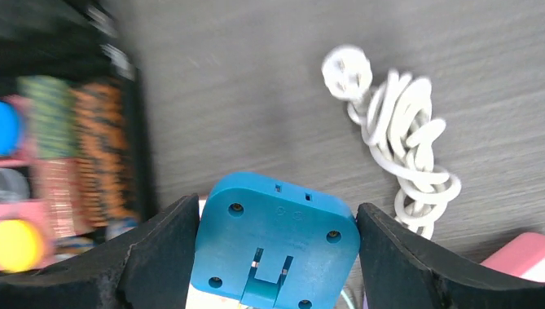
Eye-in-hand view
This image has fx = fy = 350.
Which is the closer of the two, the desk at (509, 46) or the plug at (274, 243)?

The plug.

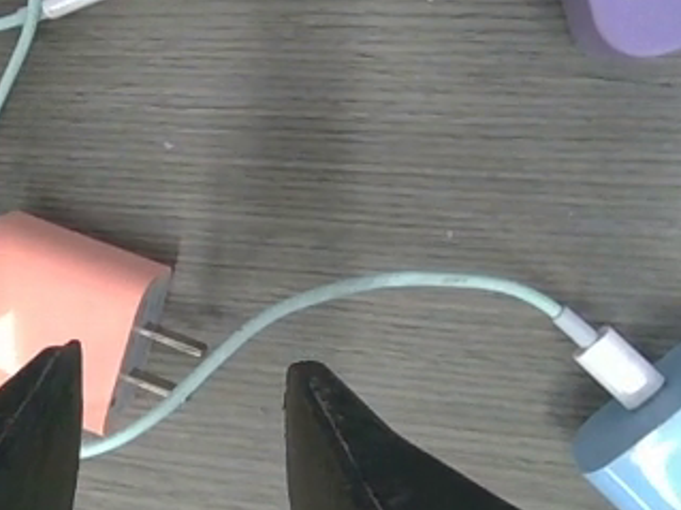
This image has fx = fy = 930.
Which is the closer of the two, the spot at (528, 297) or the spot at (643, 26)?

The spot at (643, 26).

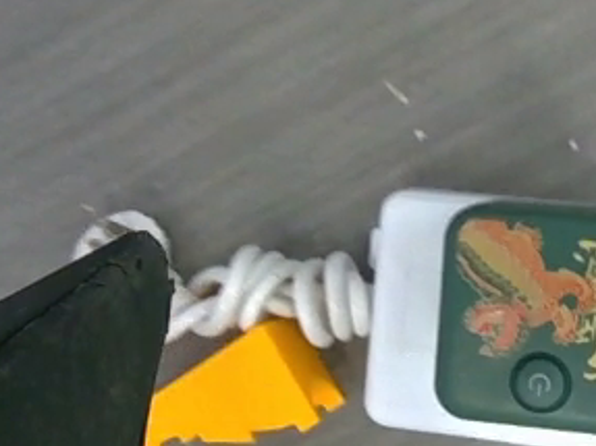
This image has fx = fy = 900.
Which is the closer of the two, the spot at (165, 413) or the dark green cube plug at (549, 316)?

The dark green cube plug at (549, 316).

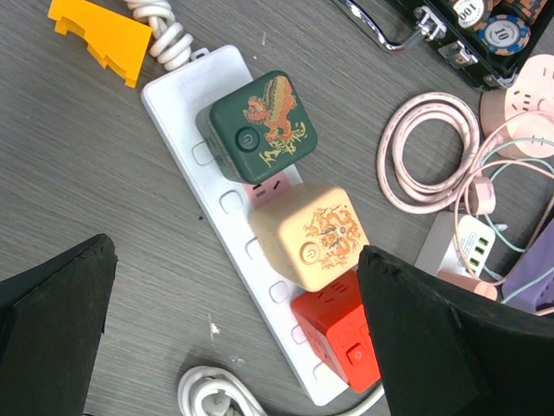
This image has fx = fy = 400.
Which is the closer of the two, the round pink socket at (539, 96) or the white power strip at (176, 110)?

The white power strip.

